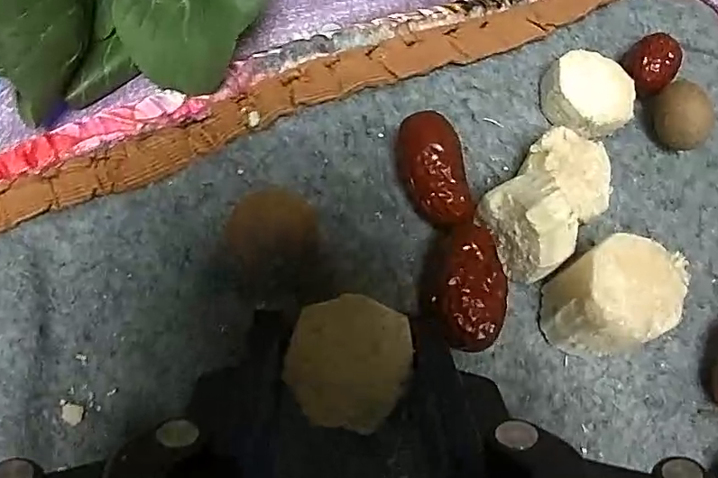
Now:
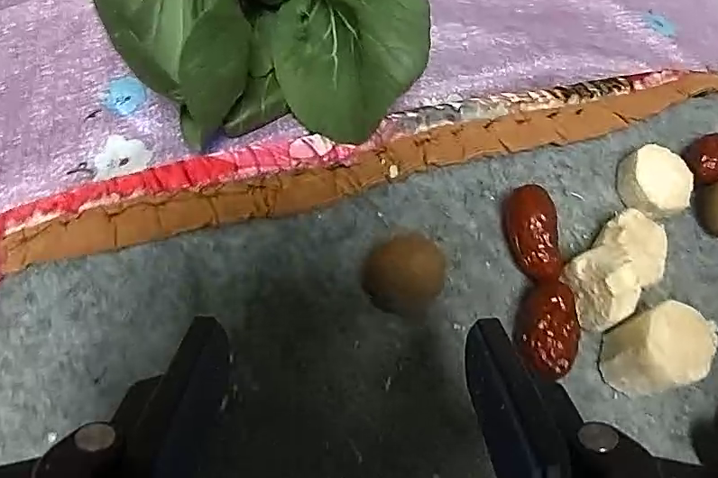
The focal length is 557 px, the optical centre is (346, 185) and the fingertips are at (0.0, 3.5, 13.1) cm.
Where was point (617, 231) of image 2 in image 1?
[542, 155]
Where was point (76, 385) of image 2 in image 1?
out of view
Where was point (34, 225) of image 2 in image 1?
out of view
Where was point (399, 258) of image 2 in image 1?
[257, 221]
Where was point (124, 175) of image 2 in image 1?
out of view
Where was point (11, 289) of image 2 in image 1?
out of view
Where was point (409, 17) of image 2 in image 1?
out of view
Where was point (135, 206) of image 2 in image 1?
out of view
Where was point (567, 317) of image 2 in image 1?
[487, 269]
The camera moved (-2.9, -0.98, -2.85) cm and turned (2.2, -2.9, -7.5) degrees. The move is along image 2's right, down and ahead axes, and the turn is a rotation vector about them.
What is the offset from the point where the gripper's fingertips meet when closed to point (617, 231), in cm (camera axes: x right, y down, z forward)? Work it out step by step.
Same point in image 1: (542, 155)
Lens distortion: too large to triangulate
Estimated depth ≈ 16.3 cm
Right of the camera ≈ 8.7 cm
Down from the camera ≈ 1.5 cm
Offset = (right, down, depth) − fingertips = (8.7, 1.5, 16.3) − (0.0, 3.5, 13.1) = (8.7, -2.0, 3.2) cm
Between the fingers? no
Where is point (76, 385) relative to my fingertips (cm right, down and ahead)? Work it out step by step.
Same point in image 1: out of view, so can't triangulate
Estimated depth ≈ 13.3 cm
Right of the camera ≈ -7.4 cm
Down from the camera ≈ 5.5 cm
Offset = (right, down, depth) − fingertips = (-7.4, 5.5, 13.3) − (0.0, 3.5, 13.1) = (-7.4, 2.0, 0.2) cm
Between the fingers? no
